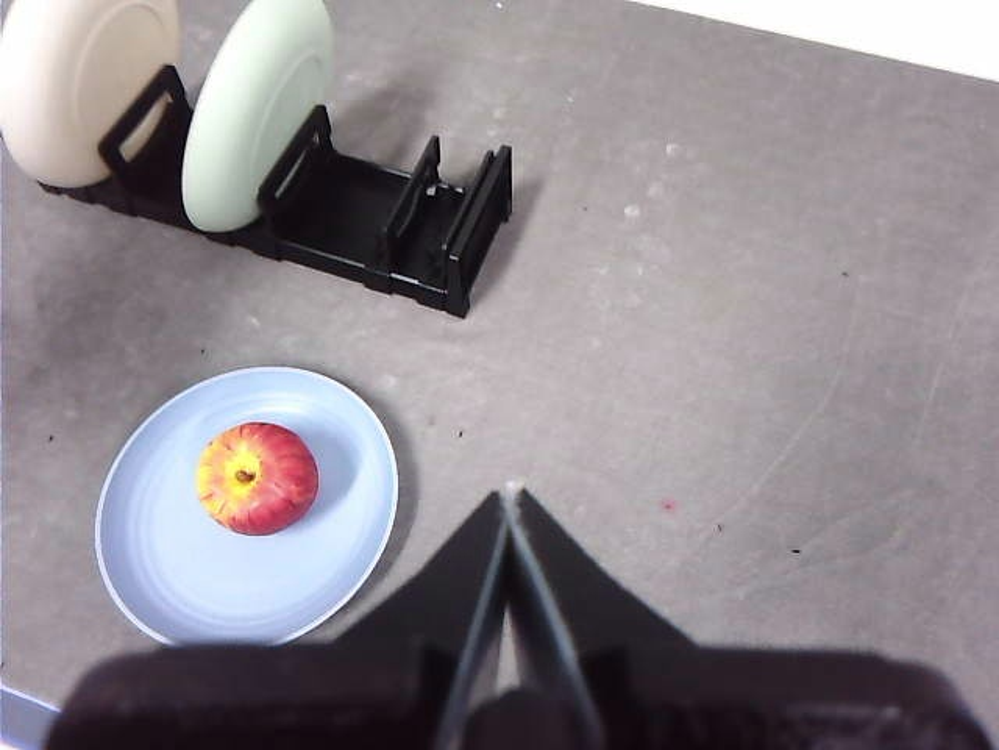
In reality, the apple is 3 inches wide.
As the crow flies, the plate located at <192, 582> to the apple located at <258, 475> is 4 inches.
